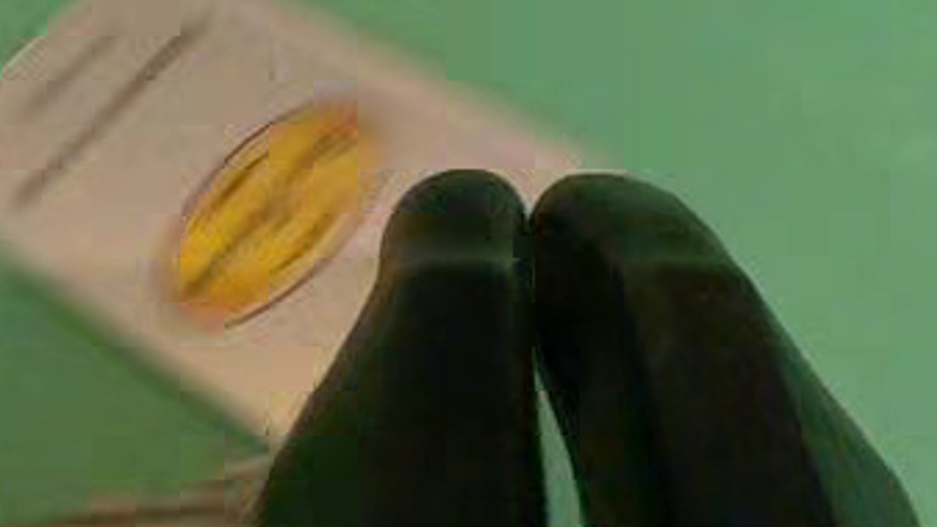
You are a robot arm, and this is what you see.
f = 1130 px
- How far is it from the yellow label located at (275, 209) over to the white card located at (198, 153) (inches)? Answer in a sentence.
- It's about 0.7 in.
- How long is the yellow label in reality (inches)? Answer in a sentence.
- It comes to about 1.6 in.
- How much distance separates the camera from the white card (inches)? Answer in a sentence.
- I'd estimate 7.1 in.
